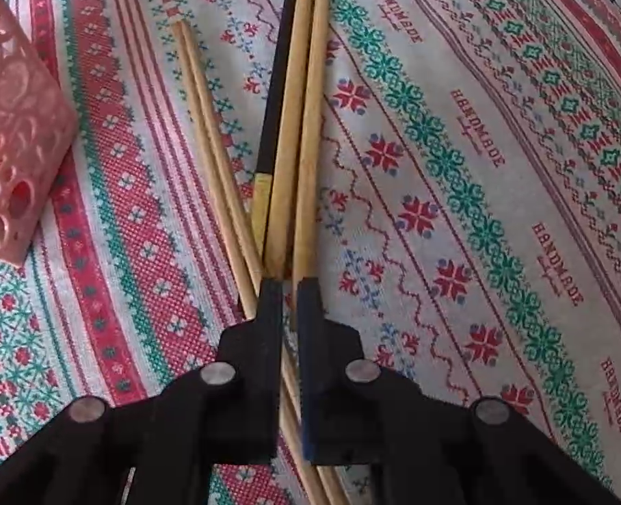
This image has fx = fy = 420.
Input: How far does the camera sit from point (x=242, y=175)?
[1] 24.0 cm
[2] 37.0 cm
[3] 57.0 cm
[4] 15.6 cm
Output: 4
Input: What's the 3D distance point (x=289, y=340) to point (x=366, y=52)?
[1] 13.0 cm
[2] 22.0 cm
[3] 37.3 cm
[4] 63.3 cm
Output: 1
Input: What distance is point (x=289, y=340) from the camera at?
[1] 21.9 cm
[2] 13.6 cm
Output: 2
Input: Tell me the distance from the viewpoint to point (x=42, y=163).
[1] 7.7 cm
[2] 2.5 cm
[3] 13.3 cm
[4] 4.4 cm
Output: 3
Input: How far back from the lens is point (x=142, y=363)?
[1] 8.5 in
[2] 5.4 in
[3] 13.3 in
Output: 2
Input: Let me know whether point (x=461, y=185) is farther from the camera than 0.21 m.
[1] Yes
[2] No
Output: 2
